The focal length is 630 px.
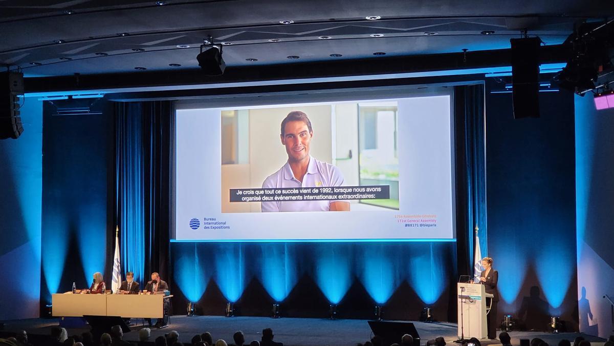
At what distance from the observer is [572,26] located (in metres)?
7.59

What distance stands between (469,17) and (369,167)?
12.4ft

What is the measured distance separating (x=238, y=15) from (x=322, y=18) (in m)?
0.98

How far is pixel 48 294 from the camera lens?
38.4 feet

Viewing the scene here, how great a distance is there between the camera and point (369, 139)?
10.6 m

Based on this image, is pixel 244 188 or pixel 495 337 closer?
pixel 495 337

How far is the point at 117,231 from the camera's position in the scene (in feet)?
37.5

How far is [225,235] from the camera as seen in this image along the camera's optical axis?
11.1 meters

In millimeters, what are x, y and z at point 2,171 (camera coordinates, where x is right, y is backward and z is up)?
(-5375, -11102, 18)

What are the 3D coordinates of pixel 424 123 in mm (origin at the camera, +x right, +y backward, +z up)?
(1943, -10367, 809)

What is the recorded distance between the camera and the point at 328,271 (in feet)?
35.5

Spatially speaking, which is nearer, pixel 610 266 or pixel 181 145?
pixel 610 266

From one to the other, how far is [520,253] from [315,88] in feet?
14.0

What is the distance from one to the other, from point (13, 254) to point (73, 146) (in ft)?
7.31

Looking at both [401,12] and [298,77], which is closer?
[401,12]

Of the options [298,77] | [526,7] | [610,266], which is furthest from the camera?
[298,77]

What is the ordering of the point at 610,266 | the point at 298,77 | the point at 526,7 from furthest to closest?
the point at 298,77 → the point at 610,266 → the point at 526,7

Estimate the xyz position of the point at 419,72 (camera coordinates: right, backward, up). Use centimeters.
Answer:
(168, -941, 150)

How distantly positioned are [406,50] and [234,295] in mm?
5249

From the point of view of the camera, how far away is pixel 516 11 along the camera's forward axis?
6988 millimetres

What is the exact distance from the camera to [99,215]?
1166 cm

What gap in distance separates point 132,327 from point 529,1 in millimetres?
7515

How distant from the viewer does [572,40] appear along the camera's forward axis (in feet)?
24.0
